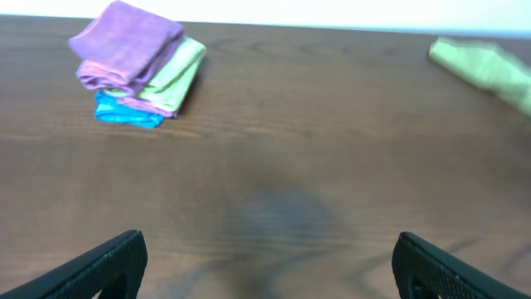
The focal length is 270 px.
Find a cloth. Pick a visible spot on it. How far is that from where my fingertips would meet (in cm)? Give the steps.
Where the fingertips would meet: pixel (264, 245), depth ≈ 9.5 cm
Cloth: pixel (111, 112), depth ≈ 40.5 cm
Ahead = object depth - fingertip depth = 40.5 - 9.5 = 31.0 cm
Right of the fingertips ≈ -23.5 cm
Down from the fingertips ≈ -9.1 cm
Distance = sqrt(ahead^2 + right^2 + down^2) = sqrt(31.0^2 + (-23.5)^2 + (-9.1)^2) = 40.0 cm
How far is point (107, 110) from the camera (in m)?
0.402
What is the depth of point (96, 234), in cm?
31.3
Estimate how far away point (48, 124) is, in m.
0.404
